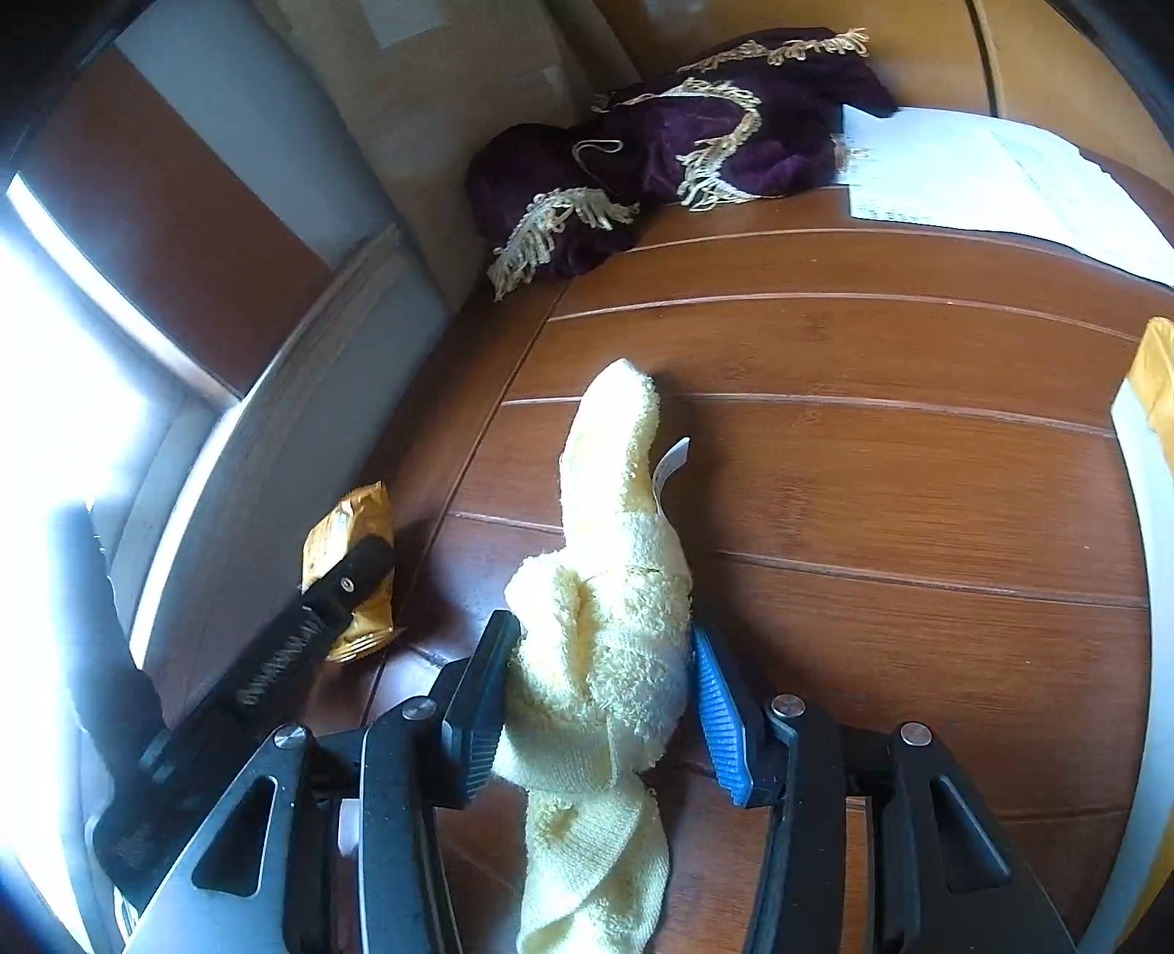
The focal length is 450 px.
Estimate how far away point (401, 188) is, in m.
0.23
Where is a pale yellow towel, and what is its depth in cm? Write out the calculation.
Pixel: (608, 601)
Edges: (513, 652), (689, 664)
Span in pixels = sqrt((689 - 513)^2 + (664 - 652)^2) = 176 px
True span: about 4.2 cm
Depth = focal length * true span / span in pixels = 450 * 4.2 / 176 = 10.7 cm
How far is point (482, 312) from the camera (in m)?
0.29
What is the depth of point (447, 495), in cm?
20.7
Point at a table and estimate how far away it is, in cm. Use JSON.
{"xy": [880, 478], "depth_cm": 12.1}
